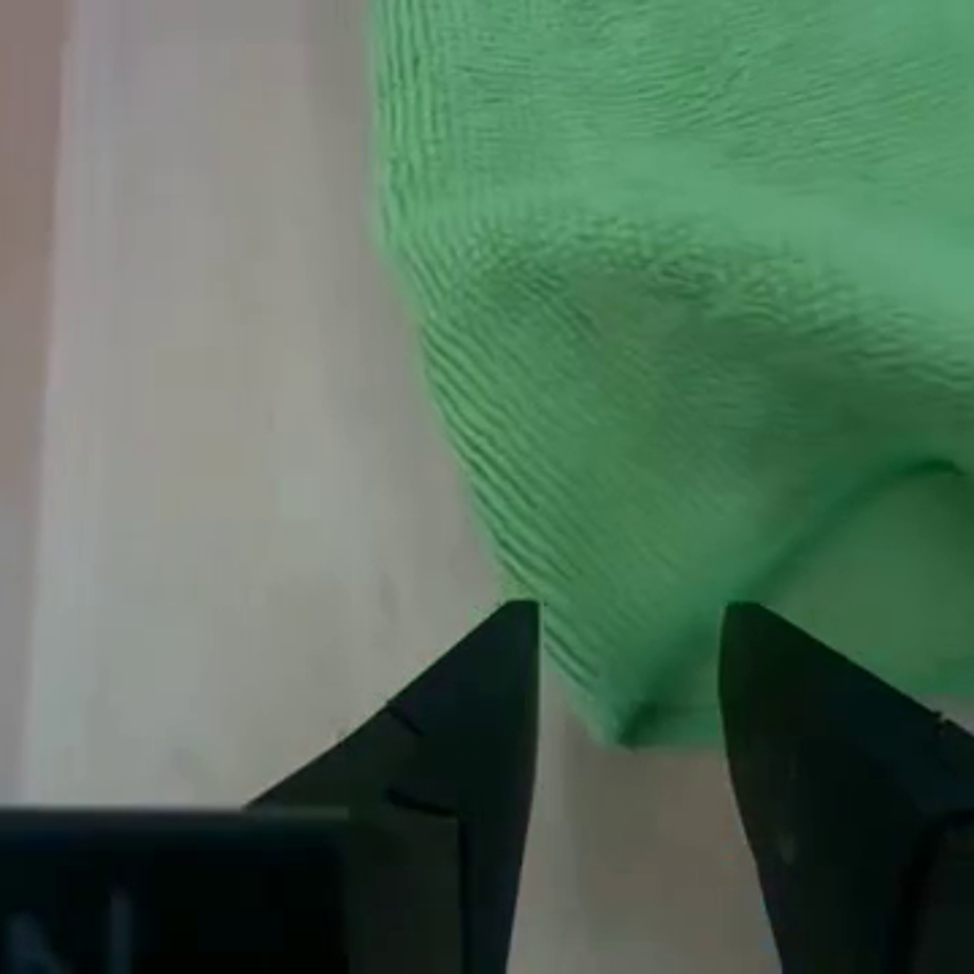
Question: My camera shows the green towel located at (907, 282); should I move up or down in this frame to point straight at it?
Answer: up

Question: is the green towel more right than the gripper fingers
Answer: Yes

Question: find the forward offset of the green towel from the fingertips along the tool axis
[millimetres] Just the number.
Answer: 30

